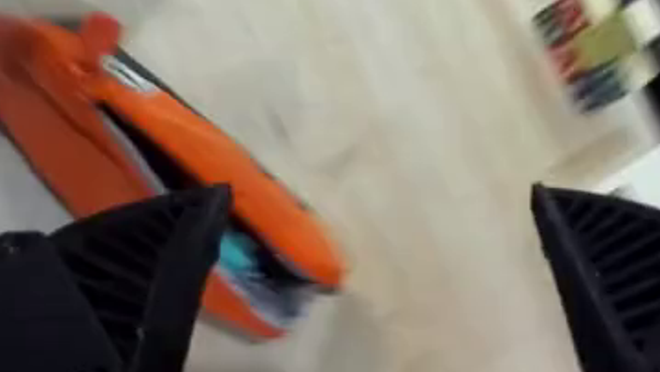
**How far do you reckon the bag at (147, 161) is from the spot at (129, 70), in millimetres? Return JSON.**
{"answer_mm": 63}

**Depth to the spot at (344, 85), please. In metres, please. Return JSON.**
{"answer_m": 0.481}

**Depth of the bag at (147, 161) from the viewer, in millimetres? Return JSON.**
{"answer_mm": 335}

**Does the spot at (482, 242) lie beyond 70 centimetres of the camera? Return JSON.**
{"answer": false}

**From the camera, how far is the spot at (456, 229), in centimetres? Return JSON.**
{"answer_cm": 49.4}

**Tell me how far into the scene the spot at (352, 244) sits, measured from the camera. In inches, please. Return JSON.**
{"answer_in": 18.3}

